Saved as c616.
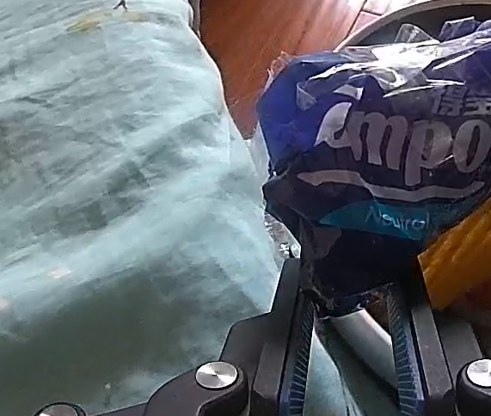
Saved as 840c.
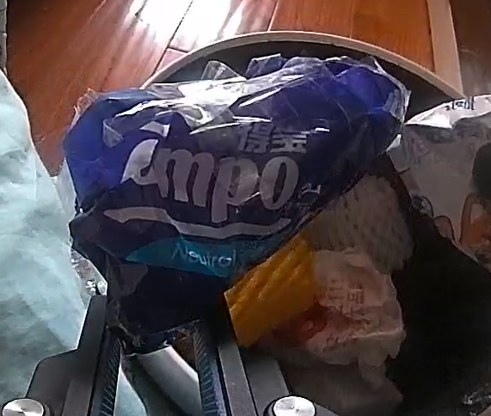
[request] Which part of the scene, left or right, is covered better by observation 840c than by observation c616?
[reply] right
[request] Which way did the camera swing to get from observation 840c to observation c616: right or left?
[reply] left
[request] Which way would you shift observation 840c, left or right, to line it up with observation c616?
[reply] right
